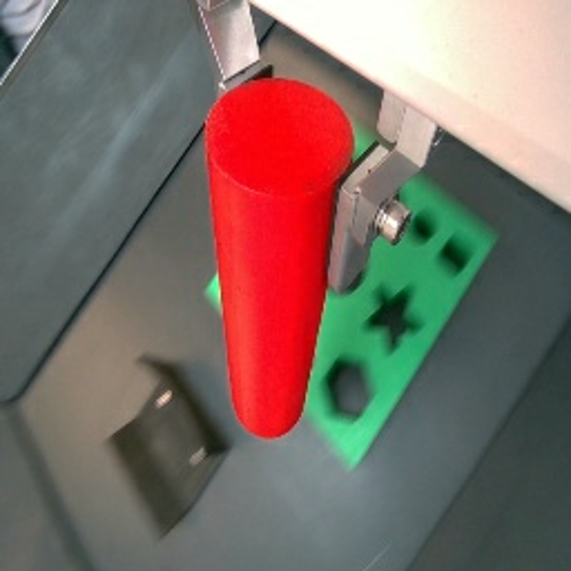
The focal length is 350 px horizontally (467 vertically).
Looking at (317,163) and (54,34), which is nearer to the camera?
(317,163)

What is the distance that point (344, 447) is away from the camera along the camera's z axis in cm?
35.6

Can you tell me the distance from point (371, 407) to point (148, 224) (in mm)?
381

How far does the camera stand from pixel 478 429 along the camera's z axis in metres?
0.37

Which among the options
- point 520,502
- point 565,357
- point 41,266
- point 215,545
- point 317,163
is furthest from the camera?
point 41,266

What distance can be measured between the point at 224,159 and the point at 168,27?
47.9cm

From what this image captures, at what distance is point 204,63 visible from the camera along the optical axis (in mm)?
519

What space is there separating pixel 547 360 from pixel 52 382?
2.134 feet

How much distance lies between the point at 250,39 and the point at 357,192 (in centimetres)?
6.9

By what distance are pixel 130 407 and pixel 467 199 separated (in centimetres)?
48.5

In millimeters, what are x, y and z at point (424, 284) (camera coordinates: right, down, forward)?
(154, -1, 366)

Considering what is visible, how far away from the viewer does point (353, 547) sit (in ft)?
1.25

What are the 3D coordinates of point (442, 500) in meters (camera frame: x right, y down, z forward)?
(0.174, 0.172, 0.367)

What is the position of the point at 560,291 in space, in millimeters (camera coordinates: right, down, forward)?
(307, 5, 375)

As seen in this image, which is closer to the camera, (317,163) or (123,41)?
(317,163)

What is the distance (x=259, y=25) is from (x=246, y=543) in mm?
544

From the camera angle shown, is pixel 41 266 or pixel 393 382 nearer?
pixel 393 382

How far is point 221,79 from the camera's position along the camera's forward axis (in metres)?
0.14

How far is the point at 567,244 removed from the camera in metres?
0.38

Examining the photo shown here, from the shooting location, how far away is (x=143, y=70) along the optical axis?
497 mm

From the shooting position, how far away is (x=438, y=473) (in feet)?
1.22

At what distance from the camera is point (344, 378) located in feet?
1.36

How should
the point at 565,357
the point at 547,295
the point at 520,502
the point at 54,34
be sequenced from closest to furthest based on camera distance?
the point at 520,502, the point at 565,357, the point at 547,295, the point at 54,34
